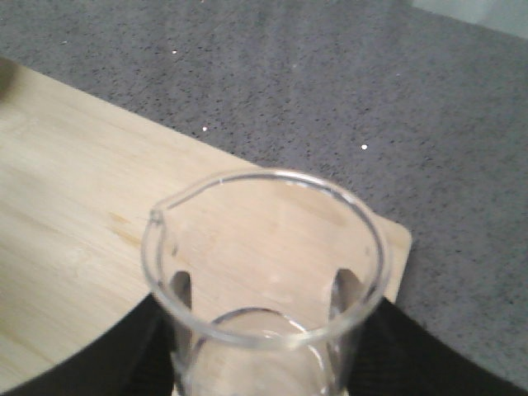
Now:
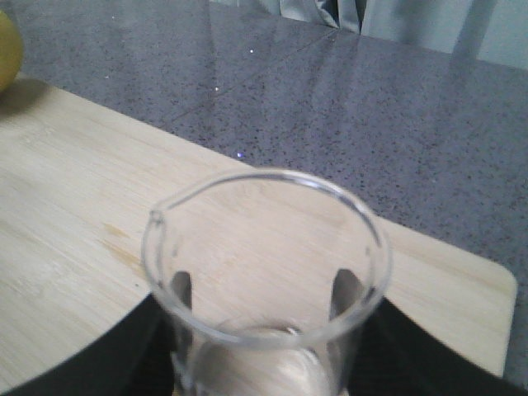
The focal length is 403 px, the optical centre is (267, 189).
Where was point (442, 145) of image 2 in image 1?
[374, 109]
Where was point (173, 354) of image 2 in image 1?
on the gripper
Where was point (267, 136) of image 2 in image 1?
[227, 107]
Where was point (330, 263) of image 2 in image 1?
[284, 235]
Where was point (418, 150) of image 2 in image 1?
[354, 116]
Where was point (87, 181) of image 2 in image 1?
[83, 172]
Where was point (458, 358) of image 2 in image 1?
on the gripper
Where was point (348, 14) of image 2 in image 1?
out of view
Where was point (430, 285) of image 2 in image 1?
[352, 245]
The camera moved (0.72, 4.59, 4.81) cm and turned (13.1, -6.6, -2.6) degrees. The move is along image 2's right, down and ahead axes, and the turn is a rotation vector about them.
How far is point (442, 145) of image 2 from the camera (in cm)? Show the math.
Same point in image 1: (374, 109)
Lens distortion: small
With the camera's turn undone = (374, 109) rotated by (-13.1, 6.6, 2.6) degrees = (425, 207)
Parallax in y = 207 - 145 = 62 px
Pixels from centre = 207 - 189 = 18 px
Depth = (focal length × move down - pixels from centre × move ahead) / parallax = (403 × 4.59 - 18 × 4.81) / 62 = (1849.77 - 86.58) / 62 = 1763.19 / 62 = 28.4 cm
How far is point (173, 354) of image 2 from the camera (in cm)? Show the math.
Same point in image 1: it moves with the camera, so can't triangulate
Depth ≈ 9.3 cm
